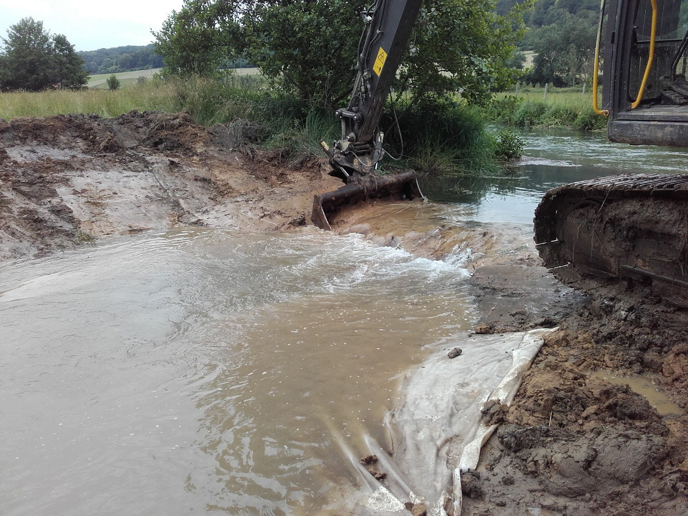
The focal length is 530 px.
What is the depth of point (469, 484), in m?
2.270
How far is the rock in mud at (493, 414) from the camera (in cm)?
268.9
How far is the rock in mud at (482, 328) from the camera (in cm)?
383.8
